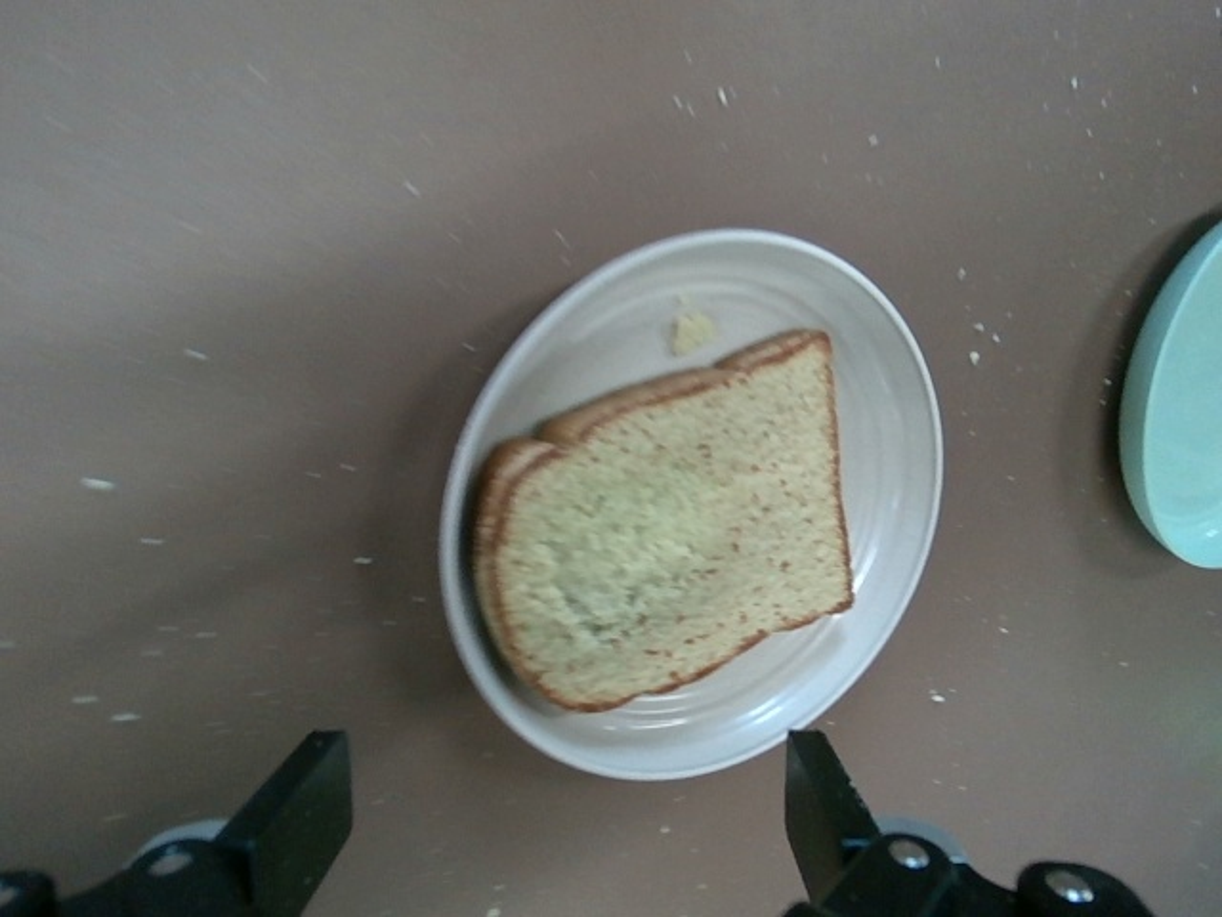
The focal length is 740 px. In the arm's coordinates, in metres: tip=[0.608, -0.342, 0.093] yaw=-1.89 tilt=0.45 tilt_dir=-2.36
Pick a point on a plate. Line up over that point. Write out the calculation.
Plate: at (898, 478)
Where the gripper would land: (485, 601)
Offset right in the image ≈ 0.171 m
Offset up in the image ≈ 0.014 m
Image right, in the arm's axes = (cos(yaw), sin(yaw)) = (cos(-1.89), sin(-1.89)) = (-0.314, -0.949)
Image up, in the arm's axes = (-sin(yaw), cos(yaw)) = (0.949, -0.314)
Move = offset right * image right + offset up * image up = 0.171 * (-0.314, -0.949) + 0.014 * (0.949, -0.314) = (-0.040, -0.167) m
Target = tip + move = (0.608, -0.342) + (-0.040, -0.167) = (0.568, -0.509) m
Length of the move = sqrt((-0.040)^2 + (-0.167)^2) = 0.172 m
Lined up already (within 0.02 m)? 0.172 >= 0.02, so no
